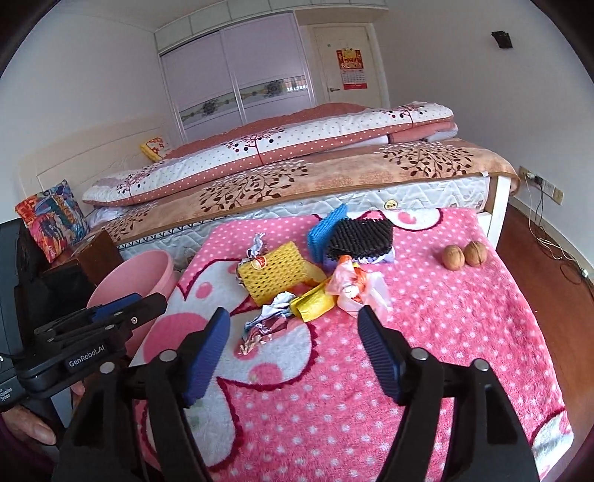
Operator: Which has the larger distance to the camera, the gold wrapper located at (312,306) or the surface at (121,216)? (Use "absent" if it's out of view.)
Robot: The surface at (121,216).
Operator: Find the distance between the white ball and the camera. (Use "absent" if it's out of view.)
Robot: absent
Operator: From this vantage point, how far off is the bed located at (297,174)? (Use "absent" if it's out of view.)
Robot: 67 cm.
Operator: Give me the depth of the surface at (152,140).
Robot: 159 cm.
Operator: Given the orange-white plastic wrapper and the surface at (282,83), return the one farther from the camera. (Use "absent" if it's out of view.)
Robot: The surface at (282,83).
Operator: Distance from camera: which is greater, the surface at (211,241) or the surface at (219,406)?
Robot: The surface at (211,241).
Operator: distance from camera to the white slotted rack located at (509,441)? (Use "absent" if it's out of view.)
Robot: absent
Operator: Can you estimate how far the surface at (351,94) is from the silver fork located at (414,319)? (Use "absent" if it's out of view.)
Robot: absent
